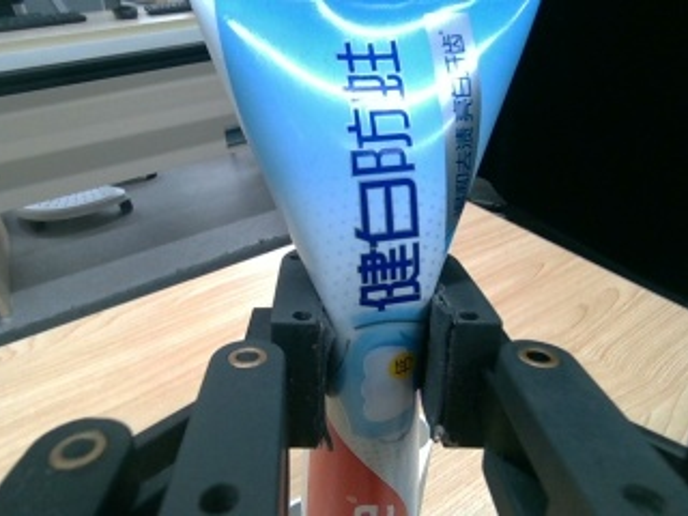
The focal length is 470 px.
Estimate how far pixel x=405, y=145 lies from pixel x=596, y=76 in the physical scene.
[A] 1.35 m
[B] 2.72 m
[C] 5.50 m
A
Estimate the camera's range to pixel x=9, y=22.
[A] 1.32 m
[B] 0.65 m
A
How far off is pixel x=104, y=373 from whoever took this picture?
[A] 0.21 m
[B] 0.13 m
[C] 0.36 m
C
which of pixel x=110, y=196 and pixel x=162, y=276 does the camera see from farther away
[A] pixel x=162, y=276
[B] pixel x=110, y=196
B
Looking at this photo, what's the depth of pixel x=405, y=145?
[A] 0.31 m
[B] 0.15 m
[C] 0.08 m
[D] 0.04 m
C
